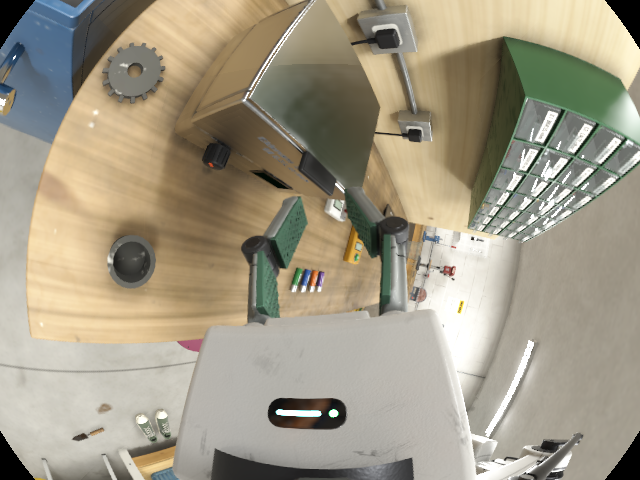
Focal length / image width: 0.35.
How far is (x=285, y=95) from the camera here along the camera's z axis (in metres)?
0.137

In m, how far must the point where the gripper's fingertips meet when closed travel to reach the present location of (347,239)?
0.496

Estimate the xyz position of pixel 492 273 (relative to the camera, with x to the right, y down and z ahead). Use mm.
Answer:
(2639, 513, 2702)

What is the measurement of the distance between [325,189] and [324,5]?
0.654ft

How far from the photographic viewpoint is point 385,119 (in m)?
0.547

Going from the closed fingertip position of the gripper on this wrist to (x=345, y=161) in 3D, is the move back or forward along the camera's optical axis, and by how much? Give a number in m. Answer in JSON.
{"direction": "forward", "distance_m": 0.076}

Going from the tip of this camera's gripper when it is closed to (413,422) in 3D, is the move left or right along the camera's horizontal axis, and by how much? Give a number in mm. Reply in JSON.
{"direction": "right", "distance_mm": 17}

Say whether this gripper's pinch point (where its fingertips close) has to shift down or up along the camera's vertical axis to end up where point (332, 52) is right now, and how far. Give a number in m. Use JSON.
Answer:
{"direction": "up", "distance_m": 0.166}

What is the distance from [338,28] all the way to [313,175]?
17.4cm

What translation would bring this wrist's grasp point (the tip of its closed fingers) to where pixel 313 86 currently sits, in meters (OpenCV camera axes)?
(-0.009, -0.111, 0.002)

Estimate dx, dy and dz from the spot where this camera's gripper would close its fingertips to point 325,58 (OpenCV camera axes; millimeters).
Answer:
(1, -150, 4)

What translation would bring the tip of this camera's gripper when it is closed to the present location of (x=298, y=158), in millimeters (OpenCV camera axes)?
(-23, -55, 36)

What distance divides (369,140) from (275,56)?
191 millimetres

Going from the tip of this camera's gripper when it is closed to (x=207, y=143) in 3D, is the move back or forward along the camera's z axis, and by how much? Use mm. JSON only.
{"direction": "forward", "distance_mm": 42}

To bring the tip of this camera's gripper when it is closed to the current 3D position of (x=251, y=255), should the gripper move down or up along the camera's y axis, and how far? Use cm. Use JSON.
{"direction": "down", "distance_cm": 2.7}

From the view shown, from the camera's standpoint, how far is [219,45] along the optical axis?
0.192m

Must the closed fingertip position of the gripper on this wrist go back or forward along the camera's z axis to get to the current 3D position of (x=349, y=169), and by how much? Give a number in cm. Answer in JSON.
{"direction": "forward", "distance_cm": 8.8}

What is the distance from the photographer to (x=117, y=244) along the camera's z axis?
0.482ft

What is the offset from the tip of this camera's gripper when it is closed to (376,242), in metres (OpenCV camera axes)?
(0.028, 0.020, -0.034)

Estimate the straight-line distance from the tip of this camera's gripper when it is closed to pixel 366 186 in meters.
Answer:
0.580
